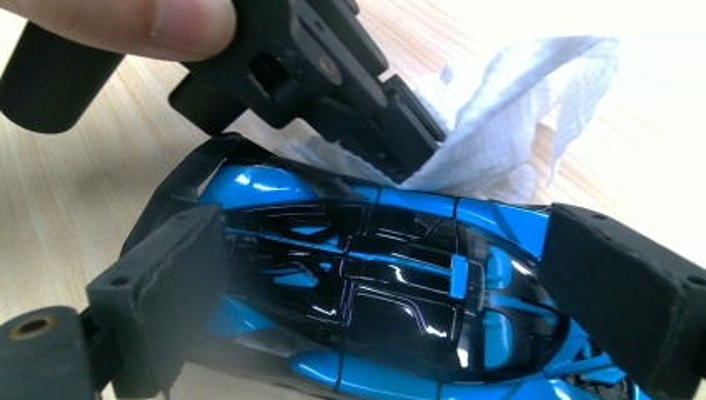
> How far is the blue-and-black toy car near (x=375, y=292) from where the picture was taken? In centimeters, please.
9.0cm
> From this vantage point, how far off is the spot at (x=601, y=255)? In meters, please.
0.069m
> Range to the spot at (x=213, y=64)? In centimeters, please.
8.1cm
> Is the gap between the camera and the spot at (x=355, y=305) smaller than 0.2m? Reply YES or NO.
YES
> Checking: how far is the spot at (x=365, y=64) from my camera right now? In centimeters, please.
12.0cm
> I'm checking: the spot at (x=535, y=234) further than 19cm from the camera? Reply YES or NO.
NO
